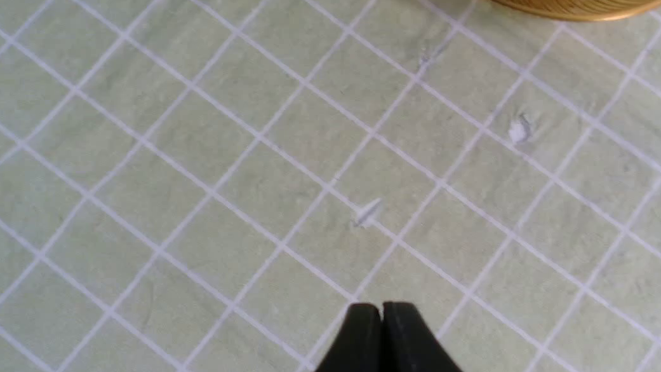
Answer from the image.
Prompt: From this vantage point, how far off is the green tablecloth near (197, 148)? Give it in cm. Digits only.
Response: 32.0

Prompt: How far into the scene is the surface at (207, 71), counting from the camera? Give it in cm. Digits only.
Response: 32.8

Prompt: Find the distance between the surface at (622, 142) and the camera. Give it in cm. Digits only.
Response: 31.9

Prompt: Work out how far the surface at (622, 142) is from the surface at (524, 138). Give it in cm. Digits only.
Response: 5.6

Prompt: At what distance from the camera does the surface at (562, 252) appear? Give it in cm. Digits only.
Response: 30.7

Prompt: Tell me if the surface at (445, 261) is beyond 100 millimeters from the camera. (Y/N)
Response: Y

